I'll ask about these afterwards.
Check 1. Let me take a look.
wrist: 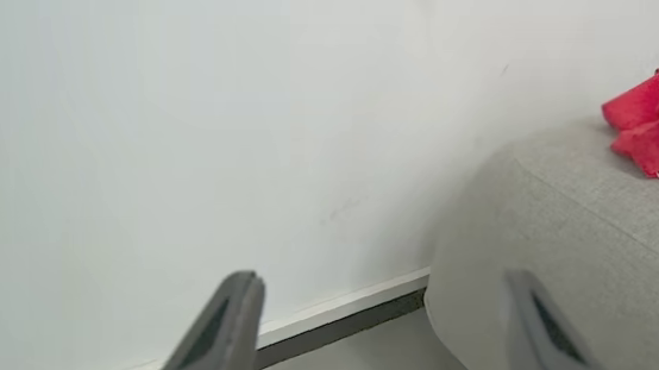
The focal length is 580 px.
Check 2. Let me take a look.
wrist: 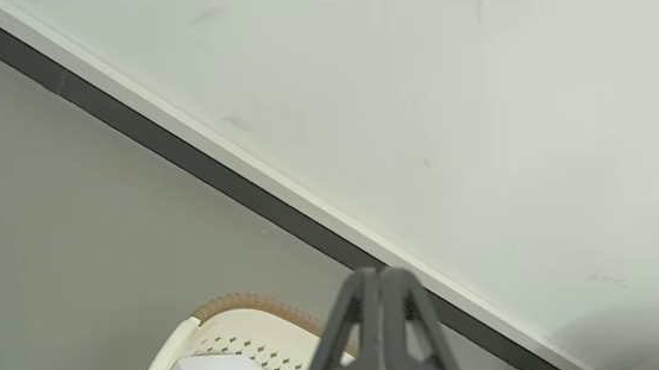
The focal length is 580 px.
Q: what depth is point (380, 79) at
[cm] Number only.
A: 62.6
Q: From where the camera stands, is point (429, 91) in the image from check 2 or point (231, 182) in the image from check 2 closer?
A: point (429, 91) in the image from check 2
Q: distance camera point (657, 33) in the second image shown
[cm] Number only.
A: 54.3
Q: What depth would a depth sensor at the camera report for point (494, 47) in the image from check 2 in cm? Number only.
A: 58.3
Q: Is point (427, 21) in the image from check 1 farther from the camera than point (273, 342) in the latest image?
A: Yes.
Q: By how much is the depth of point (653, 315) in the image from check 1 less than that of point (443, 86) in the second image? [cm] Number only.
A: 19.8
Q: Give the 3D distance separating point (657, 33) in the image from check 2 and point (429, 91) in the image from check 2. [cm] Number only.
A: 22.4
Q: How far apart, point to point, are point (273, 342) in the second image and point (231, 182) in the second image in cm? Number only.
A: 28.9
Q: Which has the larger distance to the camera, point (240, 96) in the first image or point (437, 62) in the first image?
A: point (437, 62) in the first image
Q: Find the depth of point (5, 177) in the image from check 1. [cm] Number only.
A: 46.7
